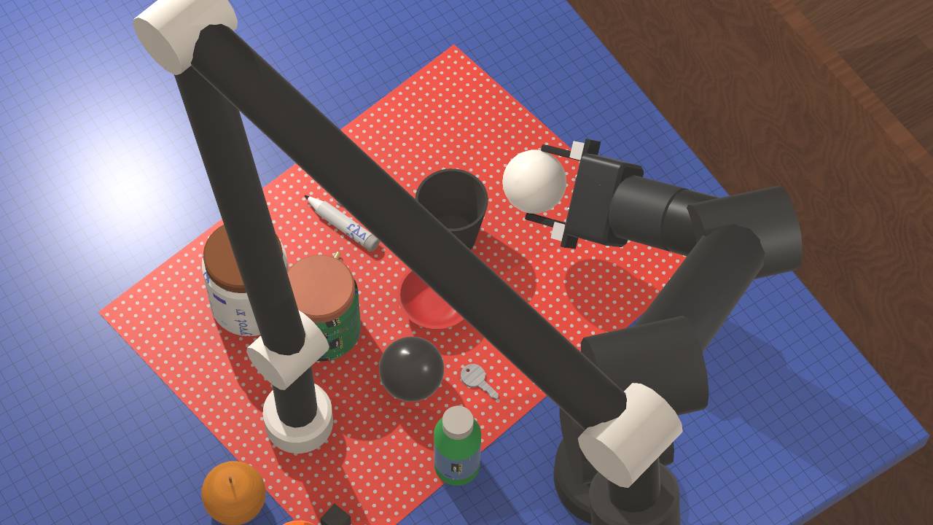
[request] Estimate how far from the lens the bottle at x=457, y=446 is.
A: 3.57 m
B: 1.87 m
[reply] B
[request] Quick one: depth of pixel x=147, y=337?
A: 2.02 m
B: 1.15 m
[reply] A
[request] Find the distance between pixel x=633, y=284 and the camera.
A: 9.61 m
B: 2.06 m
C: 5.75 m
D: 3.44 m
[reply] B
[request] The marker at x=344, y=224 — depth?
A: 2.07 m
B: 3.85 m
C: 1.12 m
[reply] A
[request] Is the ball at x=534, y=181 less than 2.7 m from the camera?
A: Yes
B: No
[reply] A
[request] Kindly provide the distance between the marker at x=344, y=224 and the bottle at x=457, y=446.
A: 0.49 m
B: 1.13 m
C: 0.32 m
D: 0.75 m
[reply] C
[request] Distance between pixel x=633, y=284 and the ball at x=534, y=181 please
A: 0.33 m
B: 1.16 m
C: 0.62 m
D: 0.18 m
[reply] D
